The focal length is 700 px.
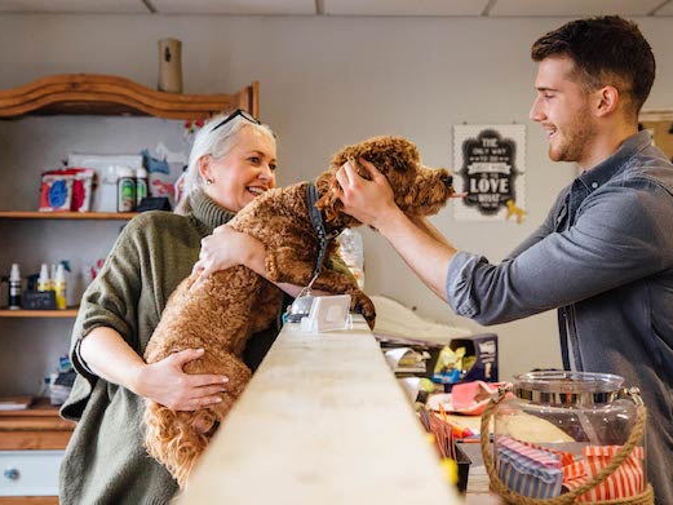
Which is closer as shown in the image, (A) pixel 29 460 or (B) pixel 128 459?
(B) pixel 128 459

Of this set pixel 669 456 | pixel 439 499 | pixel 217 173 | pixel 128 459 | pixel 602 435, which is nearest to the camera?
pixel 439 499

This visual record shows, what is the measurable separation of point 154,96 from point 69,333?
53.6 inches

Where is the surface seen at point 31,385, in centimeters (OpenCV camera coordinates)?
(-163, 71, 378)

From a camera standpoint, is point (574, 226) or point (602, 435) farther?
point (574, 226)

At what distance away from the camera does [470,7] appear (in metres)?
3.74

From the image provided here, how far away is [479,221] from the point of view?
3.90m

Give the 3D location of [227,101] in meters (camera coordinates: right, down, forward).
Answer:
(-0.53, -0.74, 3.43)

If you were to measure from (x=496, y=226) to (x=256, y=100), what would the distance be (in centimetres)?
157

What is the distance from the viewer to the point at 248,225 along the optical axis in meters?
1.51

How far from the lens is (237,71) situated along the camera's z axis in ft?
12.8

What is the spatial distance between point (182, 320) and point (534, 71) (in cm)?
307

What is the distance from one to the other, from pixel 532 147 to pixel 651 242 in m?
2.80

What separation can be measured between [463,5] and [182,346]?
2.95 m

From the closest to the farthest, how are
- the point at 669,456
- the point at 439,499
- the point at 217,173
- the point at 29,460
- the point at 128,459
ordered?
the point at 439,499, the point at 669,456, the point at 128,459, the point at 217,173, the point at 29,460

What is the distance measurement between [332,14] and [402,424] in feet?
12.0

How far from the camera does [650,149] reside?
1.41m

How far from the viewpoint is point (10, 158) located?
12.4 feet

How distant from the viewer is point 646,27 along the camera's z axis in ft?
12.8

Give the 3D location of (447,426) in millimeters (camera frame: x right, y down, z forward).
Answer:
(170, 267, 1067)

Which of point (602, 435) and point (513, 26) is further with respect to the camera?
point (513, 26)

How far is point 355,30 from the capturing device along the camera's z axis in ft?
12.8

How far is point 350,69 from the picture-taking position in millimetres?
3902
